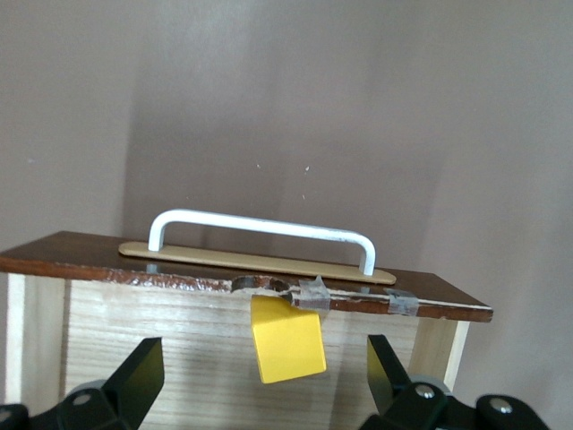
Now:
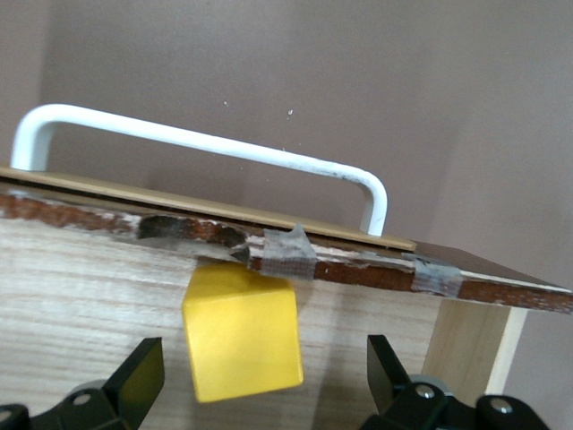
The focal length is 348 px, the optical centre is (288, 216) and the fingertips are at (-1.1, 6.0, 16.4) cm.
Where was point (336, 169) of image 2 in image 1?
[341, 236]
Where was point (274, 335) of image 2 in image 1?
[307, 342]
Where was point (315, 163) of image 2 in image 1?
[327, 233]
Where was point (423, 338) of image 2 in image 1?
[410, 337]
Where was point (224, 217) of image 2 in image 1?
[273, 272]
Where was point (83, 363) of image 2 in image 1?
[182, 362]
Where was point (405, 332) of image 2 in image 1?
[396, 334]
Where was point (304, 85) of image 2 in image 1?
[317, 148]
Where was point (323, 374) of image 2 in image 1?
[340, 364]
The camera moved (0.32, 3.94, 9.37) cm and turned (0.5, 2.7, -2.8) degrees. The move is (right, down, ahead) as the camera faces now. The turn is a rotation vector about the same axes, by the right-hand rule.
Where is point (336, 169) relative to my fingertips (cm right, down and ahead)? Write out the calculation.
Match in image 1: (341, 236)
Lens distortion: small
Without the rotation = (341, 236) rotated by (-0.5, -2.7, 2.8) degrees = (323, 241)
Shift in y = 241 − 169 = 72 px
Pixels from centre = 241 − 216 = 25 px
Depth = (focal length × move down − pixels from centre × move ahead) / shift = (348 × 3.94 − 25 × 9.37) / 72 = (1371.12 − 234.25) / 72 = 1136.87 / 72 = 15.8 cm
Right of the camera = (x − centre x) × depth / focal length = (336 − 288) × 15.8 / 348 = 2.2 cm
Down from the camera = (y − centre y) × depth / focal length = (169 − 216) × 15.8 / 348 = -2.1 cm
Offset = (right, down, depth) − fingertips = (2.2, -2.1, 15.8) − (-1.1, 6.0, 16.4) = (3.3, -8.1, -0.6) cm
If I closed now, would that point be between the fingertips? no
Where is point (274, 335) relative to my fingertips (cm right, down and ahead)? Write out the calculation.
Match in image 1: (307, 342)
Lens distortion: small
Without the rotation = (307, 342) rotated by (-0.5, -2.7, 2.8) degrees = (284, 346)
Shift in y = 346 − 335 = 11 px
Pixels from centre = 346 − 216 = 130 px
Depth = (focal length × move down − pixels from centre × move ahead) / shift = (348 × 3.94 − 130 × 9.37) / 11 = (1371.12 − 1218.1) / 11 = 153.02 / 11 = 13.9 cm
Right of the camera = (x − centre x) × depth / focal length = (274 − 288) × 13.9 / 348 = -0.6 cm
Down from the camera = (y − centre y) × depth / focal length = (335 − 216) × 13.9 / 348 = 4.8 cm
Offset = (right, down, depth) − fingertips = (-0.6, 4.8, 13.9) − (-1.1, 6.0, 16.4) = (0.5, -1.2, -2.5) cm
If I closed now, would that point be between the fingertips? maybe
